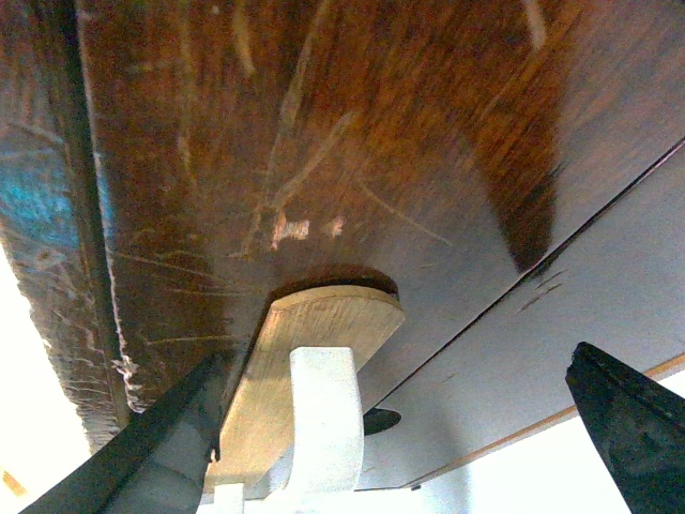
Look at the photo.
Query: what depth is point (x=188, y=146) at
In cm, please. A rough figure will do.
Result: about 5 cm
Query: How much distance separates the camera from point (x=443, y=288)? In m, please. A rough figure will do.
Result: about 0.09 m
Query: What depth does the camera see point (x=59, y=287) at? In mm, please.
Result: about 71 mm
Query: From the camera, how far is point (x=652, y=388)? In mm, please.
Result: about 79 mm
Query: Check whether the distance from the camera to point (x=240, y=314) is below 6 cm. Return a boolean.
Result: false
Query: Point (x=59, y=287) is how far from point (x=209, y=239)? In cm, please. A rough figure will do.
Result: about 3 cm
